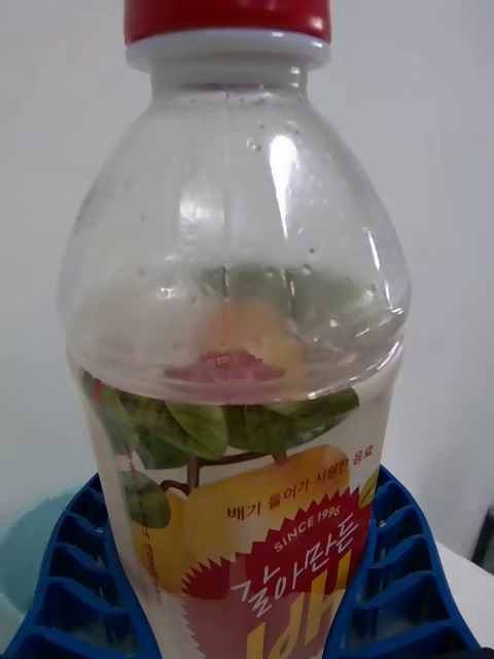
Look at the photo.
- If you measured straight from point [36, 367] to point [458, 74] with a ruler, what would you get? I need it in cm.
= 63.0
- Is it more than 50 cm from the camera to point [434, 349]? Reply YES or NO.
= YES
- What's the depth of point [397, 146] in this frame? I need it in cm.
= 51.1
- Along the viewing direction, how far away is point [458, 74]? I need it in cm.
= 54.3
